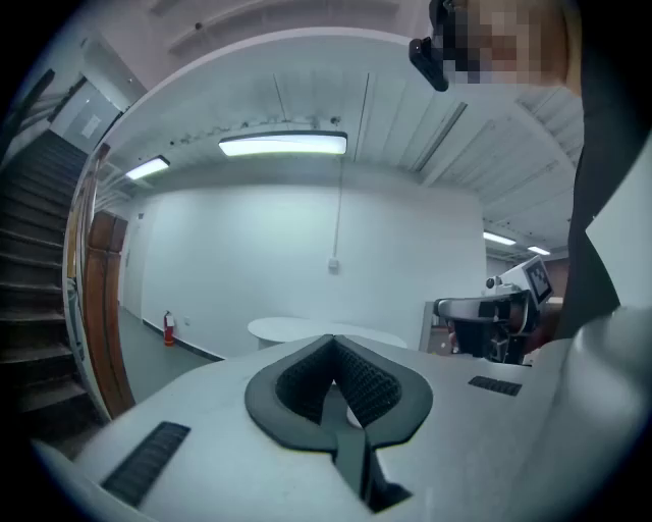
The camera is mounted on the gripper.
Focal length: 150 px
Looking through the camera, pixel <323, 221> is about 1.53 meters away.
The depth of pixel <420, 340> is 1.35 meters.
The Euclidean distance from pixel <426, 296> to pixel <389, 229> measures 0.79 meters.
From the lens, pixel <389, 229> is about 1.50 meters away.
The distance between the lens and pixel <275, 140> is 1.02 meters.
